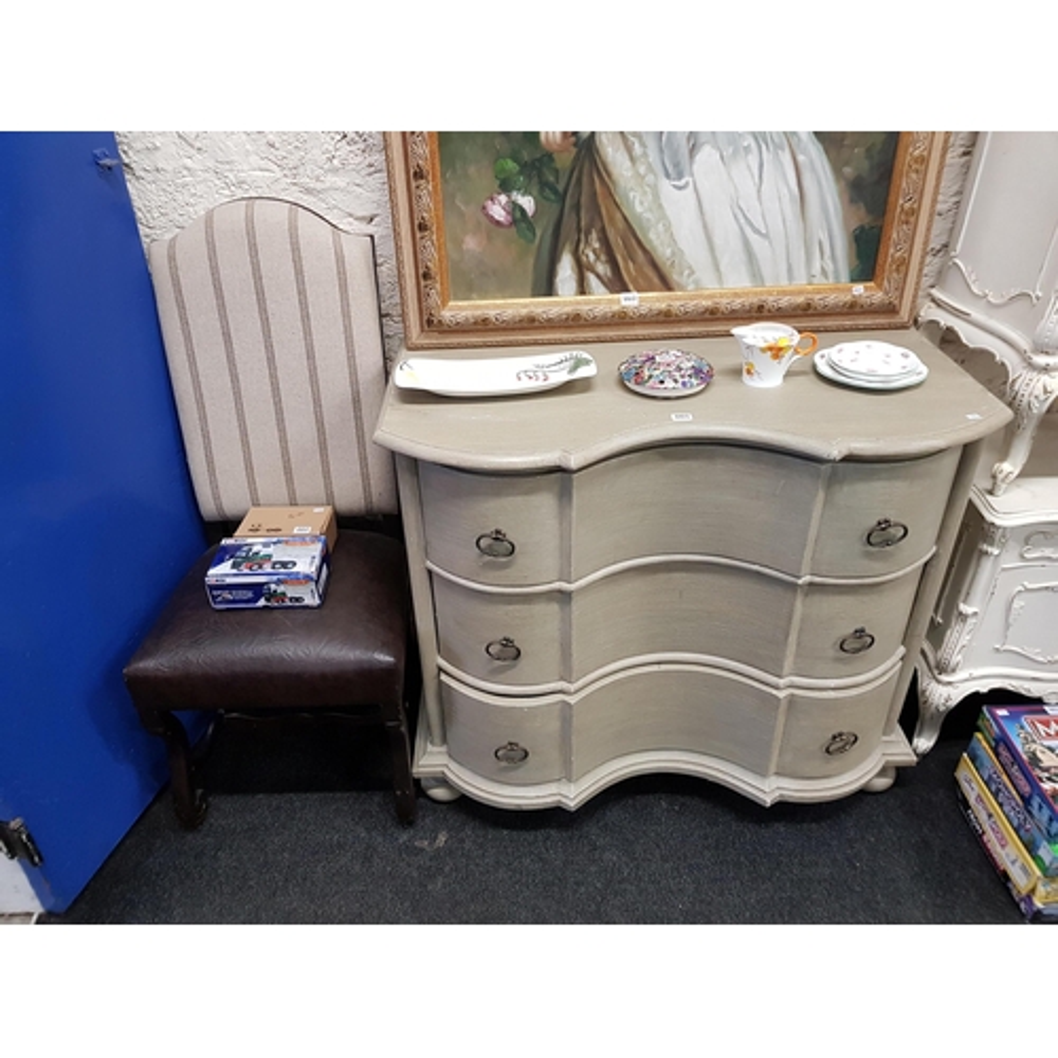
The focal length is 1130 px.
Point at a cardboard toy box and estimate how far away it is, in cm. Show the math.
Position in the image: (267, 572)
Edge pixels: (206, 578), (329, 568)
Size in pixels = sqrt((329 - 206)^2 + (578 - 568)^2) = 123 px
Actual size: about 23.5 cm
Depth = focal length * actual size / size in pixels = 1130 * 23.5 / 123 = 215.9 cm
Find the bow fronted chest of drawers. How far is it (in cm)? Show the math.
Position in the image: (680, 572)
Edge pixels: (420, 623), (959, 515)
Size in pixels = sqrt((959 - 420)^2 + (623 - 515)^2) = 550 px
Actual size: about 97.9 cm
Depth = focal length * actual size / size in pixels = 1130 * 97.9 / 550 = 201.1 cm
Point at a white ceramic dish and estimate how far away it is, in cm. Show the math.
Position in the image: (494, 373)
Edge pixels: (394, 379), (597, 369)
Size in pixels = sqrt((597 - 394)^2 + (379 - 369)^2) = 203 px
Actual size: about 36.6 cm
Depth = focal length * actual size / size in pixels = 1130 * 36.6 / 203 = 203.7 cm
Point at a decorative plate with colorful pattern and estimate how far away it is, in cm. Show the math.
Position in the image: (665, 373)
Edge pixels: (618, 371), (712, 373)
Size in pixels = sqrt((712 - 618)^2 + (373 - 371)^2) = 94 px
Actual size: about 16.4 cm
Depth = focal length * actual size / size in pixels = 1130 * 16.4 / 94 = 197.1 cm
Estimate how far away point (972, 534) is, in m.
2.183
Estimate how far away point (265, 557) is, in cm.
219.4
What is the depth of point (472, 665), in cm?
211.7
